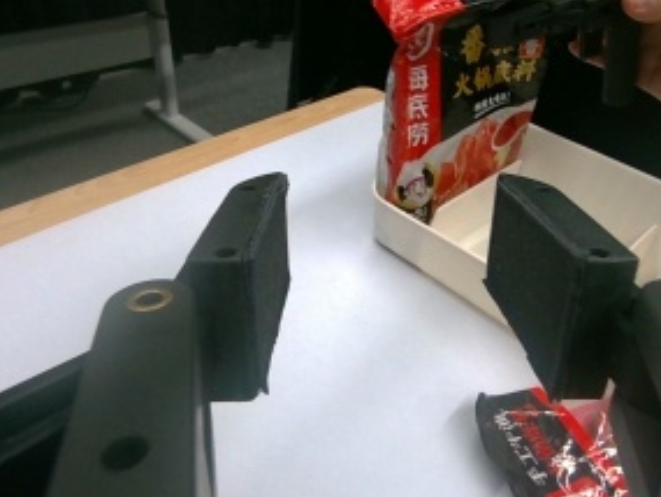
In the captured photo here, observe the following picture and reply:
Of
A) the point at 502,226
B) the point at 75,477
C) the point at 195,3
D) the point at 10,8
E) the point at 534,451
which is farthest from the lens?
the point at 195,3

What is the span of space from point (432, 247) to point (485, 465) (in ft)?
0.496

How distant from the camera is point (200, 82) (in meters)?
2.224

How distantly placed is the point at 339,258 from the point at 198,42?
2.294 m

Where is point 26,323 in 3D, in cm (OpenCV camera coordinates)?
(-19.7, 4.9, 33.9)

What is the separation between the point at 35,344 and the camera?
0.327 meters

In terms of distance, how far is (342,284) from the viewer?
38.8cm

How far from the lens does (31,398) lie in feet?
0.223

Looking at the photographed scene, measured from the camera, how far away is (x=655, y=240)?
0.371m

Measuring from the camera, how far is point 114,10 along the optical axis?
194.9 cm

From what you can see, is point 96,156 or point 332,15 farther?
point 96,156

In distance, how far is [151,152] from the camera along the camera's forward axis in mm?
1780

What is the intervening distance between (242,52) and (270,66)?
22.0 centimetres

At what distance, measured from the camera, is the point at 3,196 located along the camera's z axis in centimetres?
152.9

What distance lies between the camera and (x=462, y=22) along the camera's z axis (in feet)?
1.069

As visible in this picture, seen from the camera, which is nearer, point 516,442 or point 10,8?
point 516,442

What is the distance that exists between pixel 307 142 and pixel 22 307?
31.7cm

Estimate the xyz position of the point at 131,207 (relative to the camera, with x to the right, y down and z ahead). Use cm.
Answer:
(-17.1, -3.5, 44.3)

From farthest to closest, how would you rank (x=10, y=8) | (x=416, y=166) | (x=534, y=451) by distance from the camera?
(x=10, y=8)
(x=416, y=166)
(x=534, y=451)

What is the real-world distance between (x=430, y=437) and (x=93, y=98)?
2142 mm

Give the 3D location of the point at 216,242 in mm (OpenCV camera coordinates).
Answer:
(-19, -1, 86)

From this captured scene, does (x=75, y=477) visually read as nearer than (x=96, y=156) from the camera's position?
Yes

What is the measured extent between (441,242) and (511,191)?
26.3 cm
